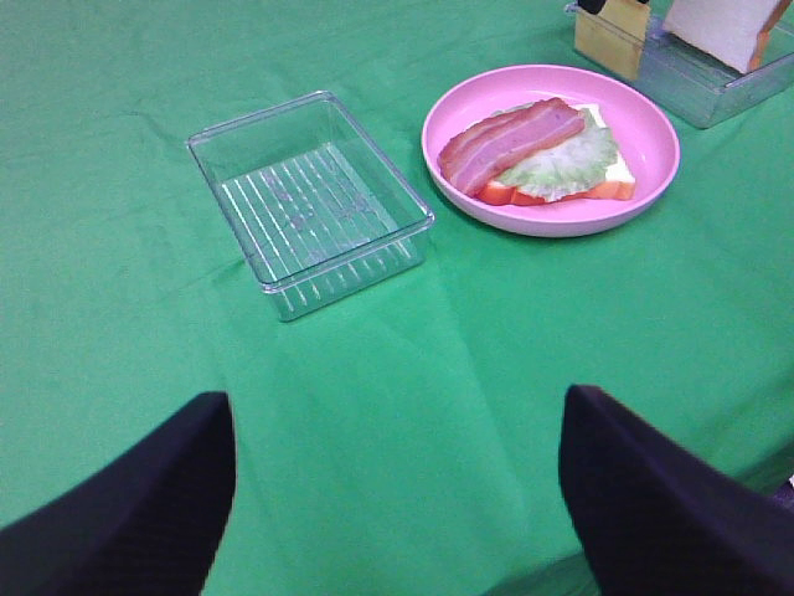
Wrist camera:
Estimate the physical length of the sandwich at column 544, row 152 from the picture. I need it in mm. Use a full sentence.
The longest measurement of the sandwich at column 544, row 152 is around 148mm.
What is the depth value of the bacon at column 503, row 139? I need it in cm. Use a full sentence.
The bacon at column 503, row 139 lies at roughly 51.1cm from the camera.
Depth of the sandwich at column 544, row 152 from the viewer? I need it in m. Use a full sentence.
The range from the camera to the sandwich at column 544, row 152 is 0.507m.
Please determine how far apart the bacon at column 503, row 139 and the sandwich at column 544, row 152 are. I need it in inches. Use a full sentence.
The distance from the bacon at column 503, row 139 to the sandwich at column 544, row 152 is 1.4in.
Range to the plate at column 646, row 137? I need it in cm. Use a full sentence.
The plate at column 646, row 137 has a depth from the camera of 53.3cm.
